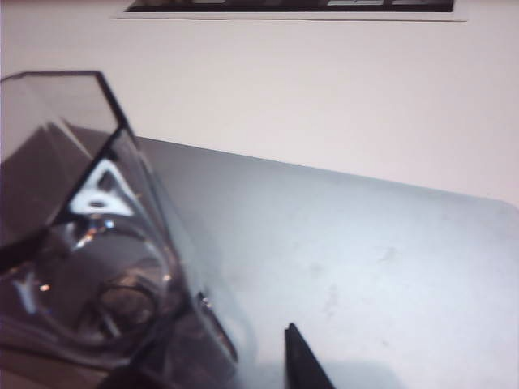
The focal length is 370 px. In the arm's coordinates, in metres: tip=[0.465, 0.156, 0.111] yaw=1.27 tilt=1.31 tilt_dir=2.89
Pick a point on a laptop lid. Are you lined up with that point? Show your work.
Laptop lid: at (365, 244)
Going straight down, the gripper lands: below the picture
Error right in the picture ≈ 0.047 m
Error up in the picture ≈ 0.065 m
Picture right, in the arm's axes = (cos(yaw), sin(yaw)) = (cos(1.27), sin(1.27)) = (0.296, 0.955)
Picture up, in the arm's axes = (-sin(yaw), cos(yaw)) = (-0.955, 0.296)
Move = error right × picture right + error up × picture up = 0.047 × (0.296, 0.955) + 0.065 × (-0.955, 0.296) = (-0.048, 0.064) m
Goal = tip + move = (0.465, 0.156) + (-0.048, 0.064) = (0.417, 0.220) m
Length of the move = √((-0.048)² + 0.064²) = 0.080 m
Lined up (within 0.02 m)? 0.080 ≥ 0.02, so no
